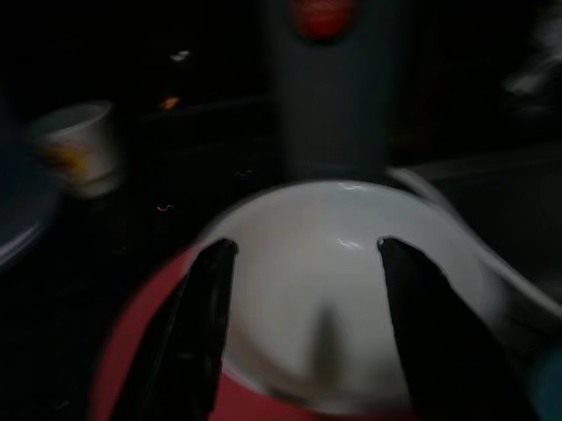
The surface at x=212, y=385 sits 2.9 in from the camera.
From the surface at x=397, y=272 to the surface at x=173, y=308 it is 2.3 in.
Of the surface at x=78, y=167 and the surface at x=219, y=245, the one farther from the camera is the surface at x=78, y=167.
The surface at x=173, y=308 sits 3.0 in from the camera.
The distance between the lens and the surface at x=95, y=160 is 15.3 in.
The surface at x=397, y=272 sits 3.7 in from the camera.
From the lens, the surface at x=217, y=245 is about 3.9 in away.
